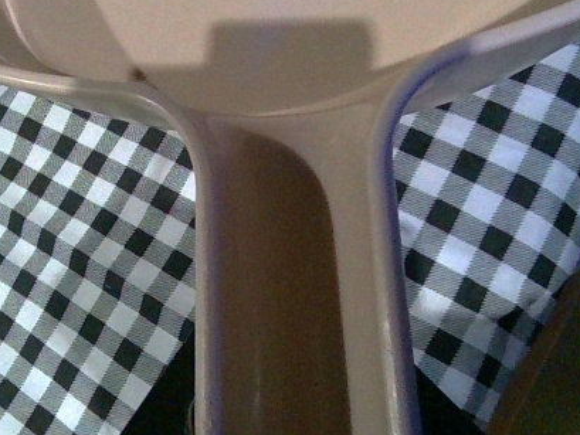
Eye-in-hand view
Prompt: Estimate how far from the lens point (x=40, y=136) is. Measure in centimeters.
Response: ~24.7 cm

Prompt: From where this photo was taken, how far away is point (x=464, y=204) in centimeters?
Response: ~20.5 cm

Prompt: Report the point-to-point distance between point (x=173, y=390) and point (x=126, y=233). Measure in centimeters.
Response: ~15.5 cm

Prompt: Has point (x=9, y=323) got more than 50 cm of space between it and the camera?
Response: no

Prompt: Work out how far point (x=304, y=54) is from the camera's viewpoint. Measure in centimeters.
Response: ~15.3 cm

Prompt: What depth would a depth sensor at the camera report for point (x=166, y=329) in centimeters?
Response: ~21.1 cm

Prompt: Depth to point (x=126, y=233), please. Measure in centimeters.
Response: ~22.5 cm

